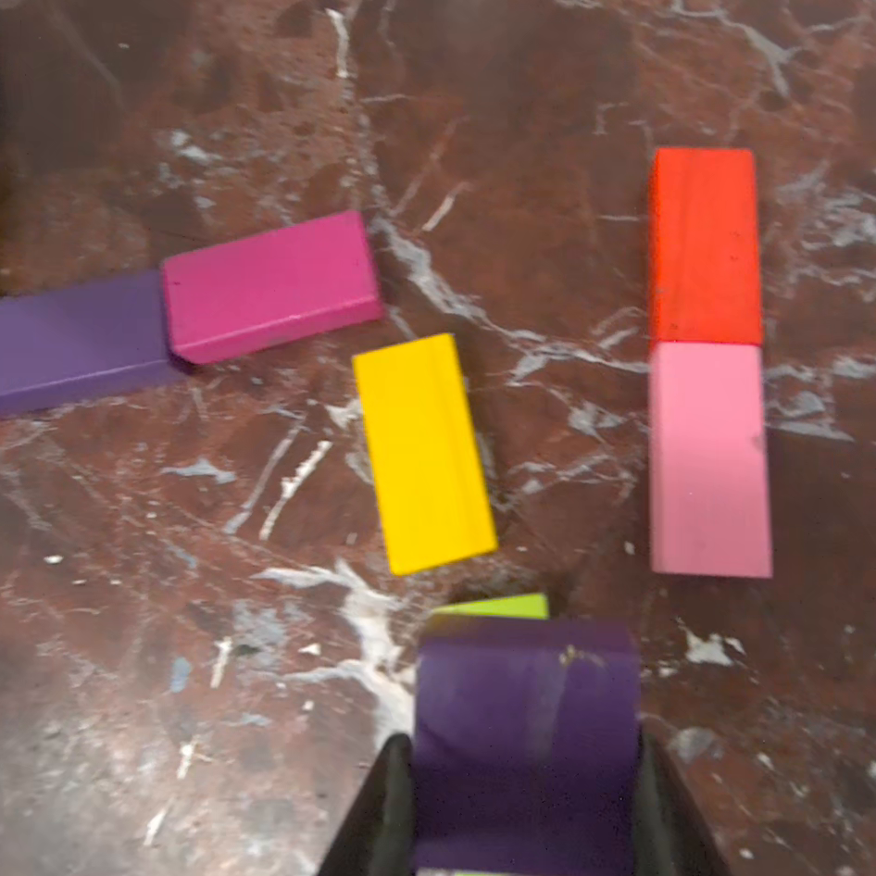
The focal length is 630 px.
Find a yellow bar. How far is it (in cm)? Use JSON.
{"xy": [427, 452], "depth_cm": 17.3}
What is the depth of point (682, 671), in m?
0.17
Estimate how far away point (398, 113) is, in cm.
21.4
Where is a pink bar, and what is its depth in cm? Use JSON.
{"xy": [709, 459], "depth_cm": 17.1}
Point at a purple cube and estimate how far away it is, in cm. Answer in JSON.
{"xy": [527, 712], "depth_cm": 8.6}
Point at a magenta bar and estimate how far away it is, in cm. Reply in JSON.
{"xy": [270, 284], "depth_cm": 18.5}
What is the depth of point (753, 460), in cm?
17.1
